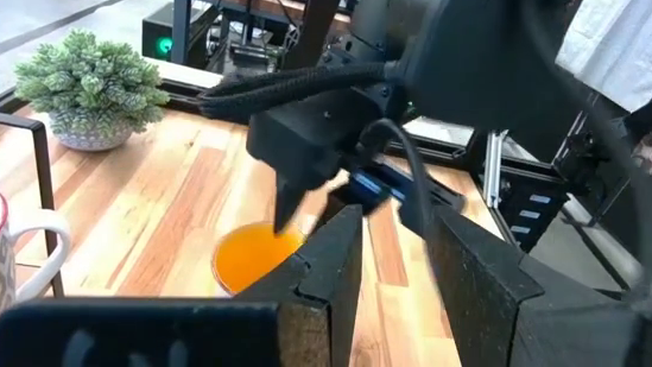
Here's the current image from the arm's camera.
Prompt: Determine whether the mug at <6, 226> is within 20 inches of the end-effector fingertips. (Y/N)
Response: Y

Prompt: Please report the left/right offset of the white handle at <46, 220> from the gripper. In inches, please. Roughly is fine. Reply in plain English.
Response: Estimate: 8 inches to the left.

Prompt: Tool tip moves 2.3 inches along its heading. Still short of the white handle at <46, 220> afterwards? (Y/N)
Response: Y

